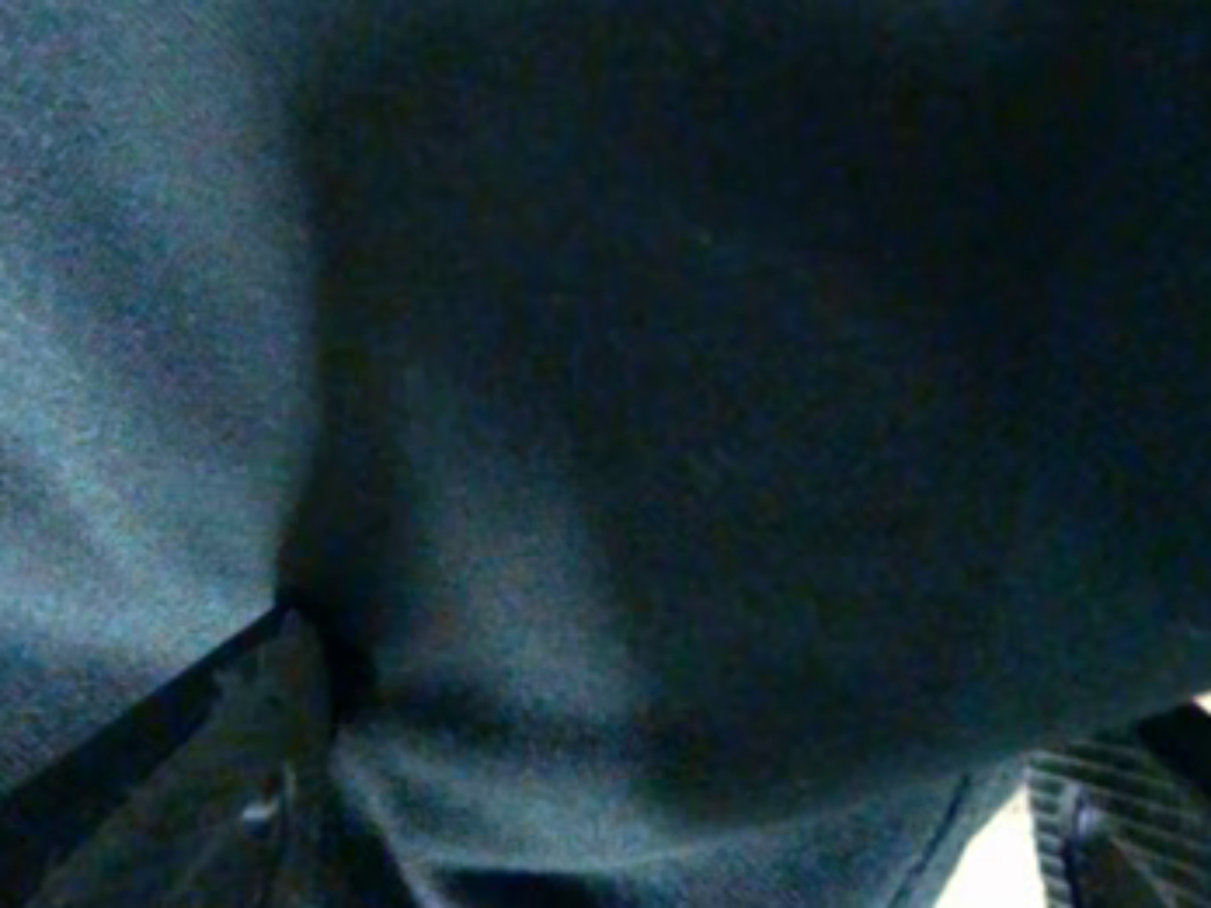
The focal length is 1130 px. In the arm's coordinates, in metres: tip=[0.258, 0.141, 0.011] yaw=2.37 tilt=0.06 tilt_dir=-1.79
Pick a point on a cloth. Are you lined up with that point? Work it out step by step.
Cloth: pixel (624, 123)
Where the gripper would land: (676, 700)
Gap right in the picture ≈ -0.004 m
Gap up in the picture ≈ 0.048 m
Picture right, in the arm's axes = (cos(yaw), sin(yaw)) = (cos(2.37), sin(2.37)) = (-0.717, 0.697)
Picture up, in the arm's axes = (-sin(yaw), cos(yaw)) = (-0.697, -0.717)
Move = gap right × picture right + gap up × picture up = -0.004 × (-0.717, 0.697) + 0.048 × (-0.697, -0.717) = (-0.031, -0.037) m
Goal = tip + move = (0.258, 0.141) + (-0.031, -0.037) = (0.227, 0.104) m
Length of the move = √((-0.031)² + (-0.037)²) = 0.048 m
Lined up (within 0.02 m)? 0.048 ≥ 0.02, so no
